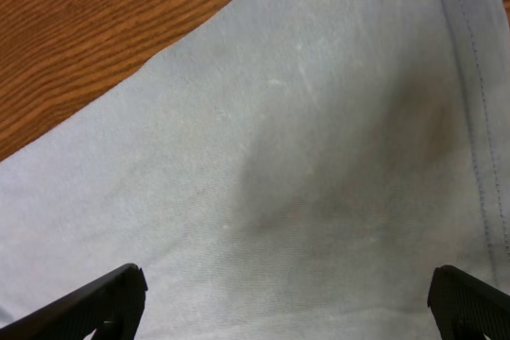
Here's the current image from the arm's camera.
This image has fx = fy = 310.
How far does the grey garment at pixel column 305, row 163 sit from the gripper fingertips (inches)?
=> 2.5
